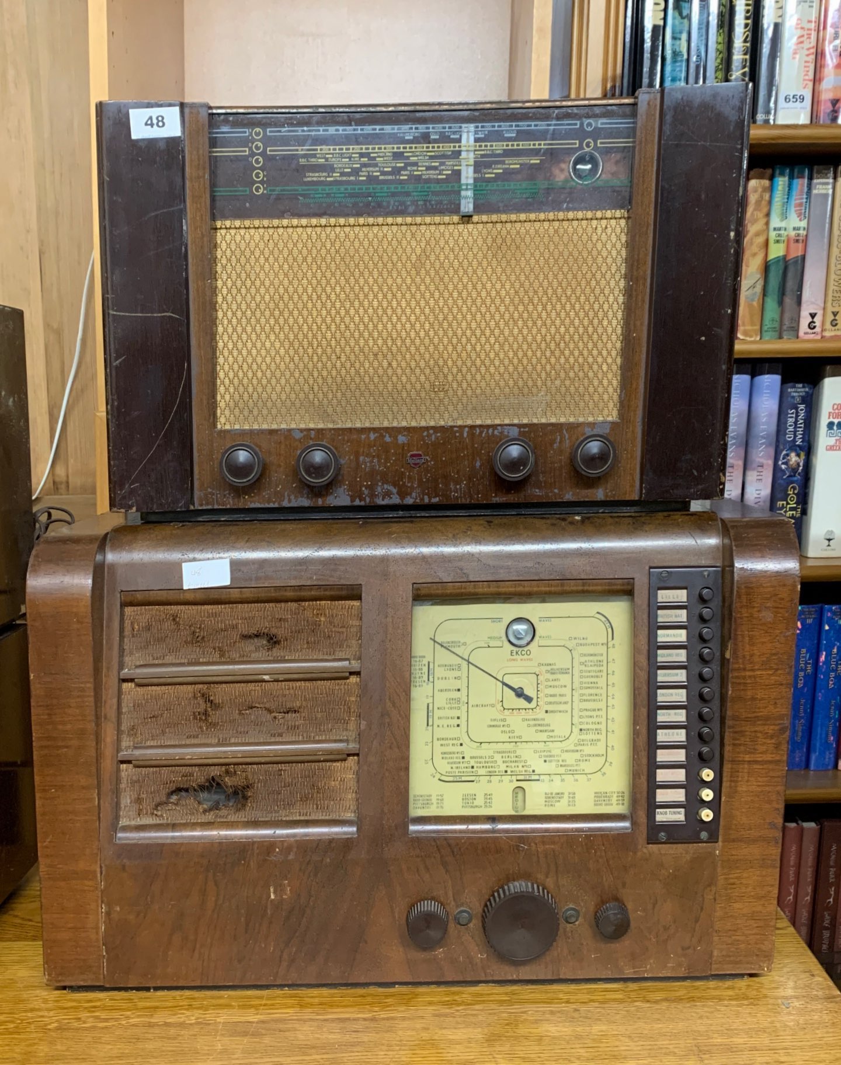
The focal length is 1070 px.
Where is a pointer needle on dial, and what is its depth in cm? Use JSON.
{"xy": [486, 672], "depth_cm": 85.7}
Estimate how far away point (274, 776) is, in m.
0.845
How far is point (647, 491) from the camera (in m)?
0.881
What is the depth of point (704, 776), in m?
0.844
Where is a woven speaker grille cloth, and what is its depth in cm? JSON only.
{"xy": [418, 320], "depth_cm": 85.9}
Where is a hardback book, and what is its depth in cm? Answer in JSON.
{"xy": [816, 253], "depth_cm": 124.6}
